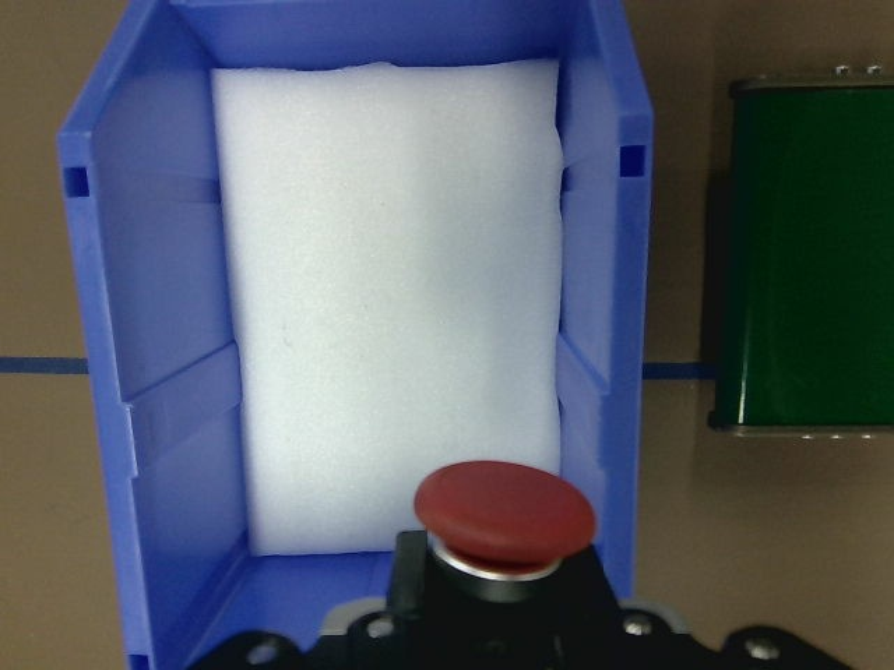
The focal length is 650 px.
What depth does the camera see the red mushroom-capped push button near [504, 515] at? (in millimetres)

About 124 millimetres from the camera.

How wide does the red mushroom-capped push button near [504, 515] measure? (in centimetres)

roughly 3.6 centimetres

